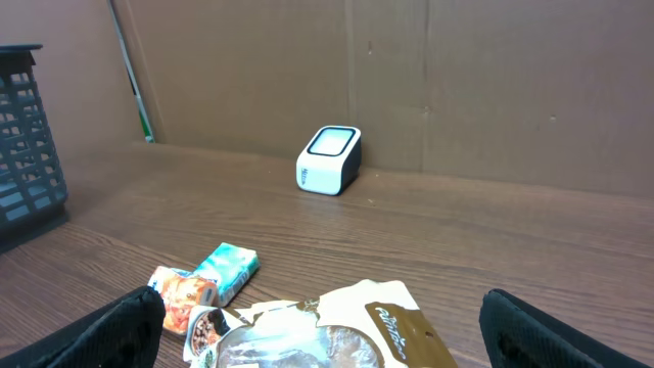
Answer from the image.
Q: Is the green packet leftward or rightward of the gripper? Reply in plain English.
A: From the hand's current position, the green packet is to the left.
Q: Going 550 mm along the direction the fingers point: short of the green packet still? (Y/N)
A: N
